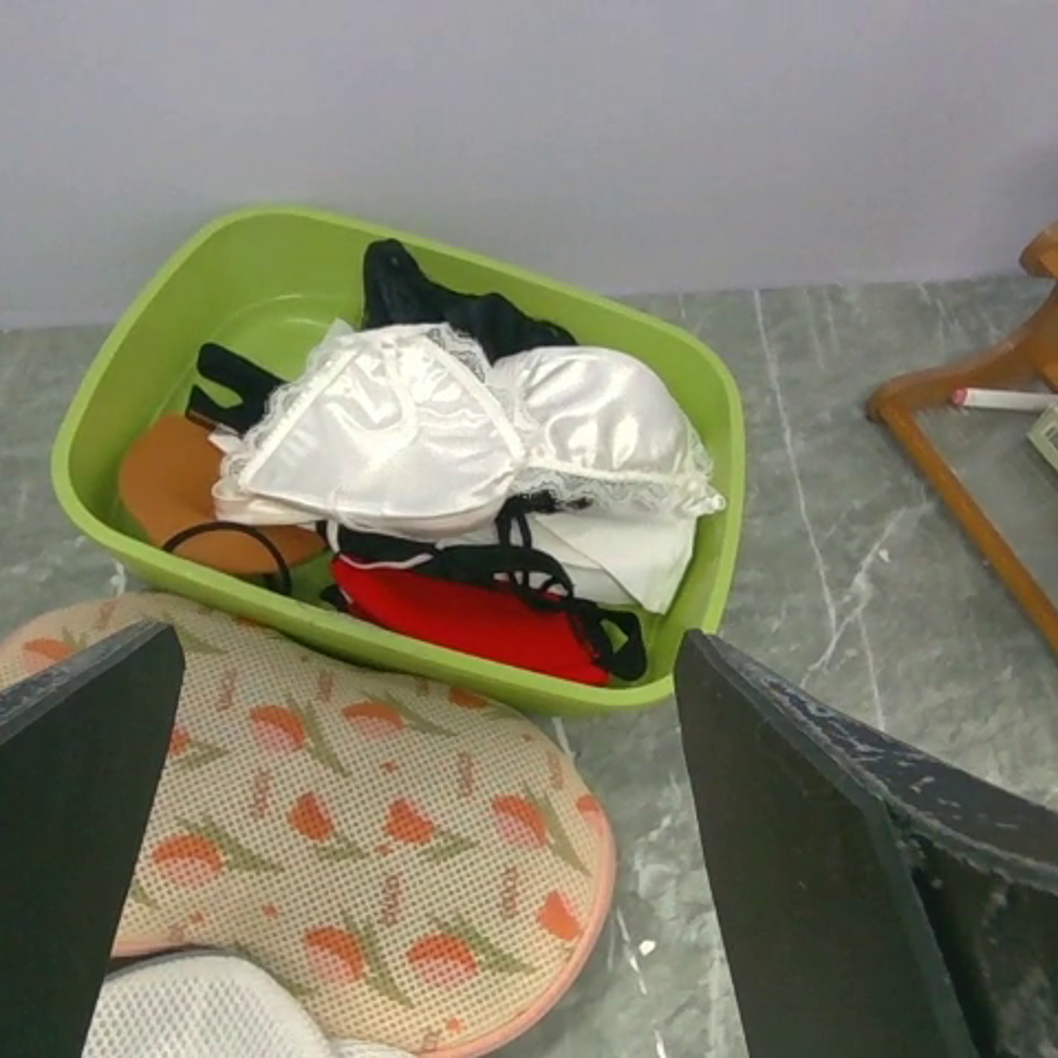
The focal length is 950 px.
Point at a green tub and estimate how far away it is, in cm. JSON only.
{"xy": [250, 292], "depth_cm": 61.4}
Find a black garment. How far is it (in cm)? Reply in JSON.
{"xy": [406, 298], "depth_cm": 56.0}
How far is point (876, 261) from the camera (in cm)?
78.3
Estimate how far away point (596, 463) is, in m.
0.523
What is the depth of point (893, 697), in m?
0.575
